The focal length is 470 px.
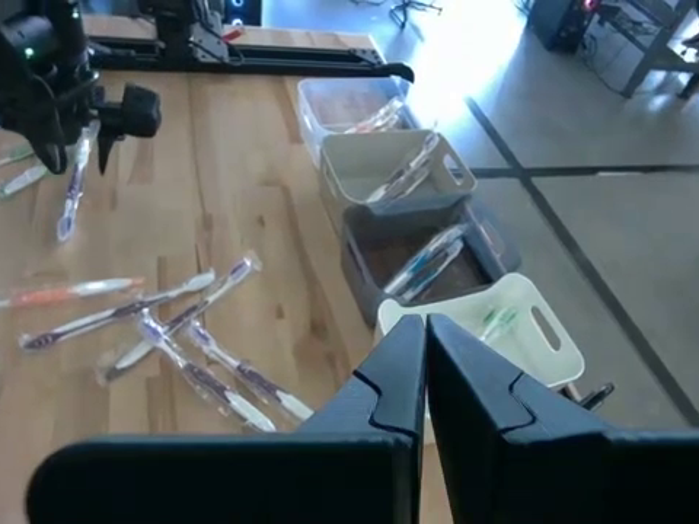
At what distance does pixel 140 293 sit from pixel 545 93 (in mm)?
2970

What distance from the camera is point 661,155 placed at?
8.584 feet

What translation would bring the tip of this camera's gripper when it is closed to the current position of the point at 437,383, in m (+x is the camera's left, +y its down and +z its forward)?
(0.002, 0.006, -0.018)

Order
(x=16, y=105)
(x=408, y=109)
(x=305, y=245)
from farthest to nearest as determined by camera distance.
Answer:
(x=408, y=109) > (x=305, y=245) > (x=16, y=105)

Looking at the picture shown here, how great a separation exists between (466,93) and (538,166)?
2.213 ft

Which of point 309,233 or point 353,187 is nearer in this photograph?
point 309,233

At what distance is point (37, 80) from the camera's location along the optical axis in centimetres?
45.7

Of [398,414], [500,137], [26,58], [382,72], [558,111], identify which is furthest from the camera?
[558,111]

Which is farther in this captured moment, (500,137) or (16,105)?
(500,137)

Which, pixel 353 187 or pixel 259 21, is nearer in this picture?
pixel 353 187

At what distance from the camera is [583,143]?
8.392 ft

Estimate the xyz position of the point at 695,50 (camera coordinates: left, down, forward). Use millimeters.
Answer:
(-2448, -1501, 3113)

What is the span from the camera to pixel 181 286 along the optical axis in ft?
1.803

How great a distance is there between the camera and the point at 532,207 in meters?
2.109

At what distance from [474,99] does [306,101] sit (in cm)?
222.7

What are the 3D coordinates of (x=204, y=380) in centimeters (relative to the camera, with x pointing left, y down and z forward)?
(14.1, 11.7, 47.9)

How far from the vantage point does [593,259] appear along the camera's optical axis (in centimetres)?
194.7

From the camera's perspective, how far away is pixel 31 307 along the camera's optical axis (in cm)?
50.8

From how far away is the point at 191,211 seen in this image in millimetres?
627

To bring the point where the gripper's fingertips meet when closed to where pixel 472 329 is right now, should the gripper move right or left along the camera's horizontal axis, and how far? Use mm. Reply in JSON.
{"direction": "right", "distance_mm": 127}

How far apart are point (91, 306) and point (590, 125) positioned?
9.548 feet

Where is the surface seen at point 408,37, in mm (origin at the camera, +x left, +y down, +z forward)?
(-393, -1485, 3078)

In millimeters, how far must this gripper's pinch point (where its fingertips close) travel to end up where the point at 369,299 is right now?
419

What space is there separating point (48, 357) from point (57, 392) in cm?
4.0

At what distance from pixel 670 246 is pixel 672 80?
202.8 cm

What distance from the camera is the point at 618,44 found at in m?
3.141

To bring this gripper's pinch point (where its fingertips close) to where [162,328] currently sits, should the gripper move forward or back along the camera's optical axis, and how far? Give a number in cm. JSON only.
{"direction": "forward", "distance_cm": 40.0}
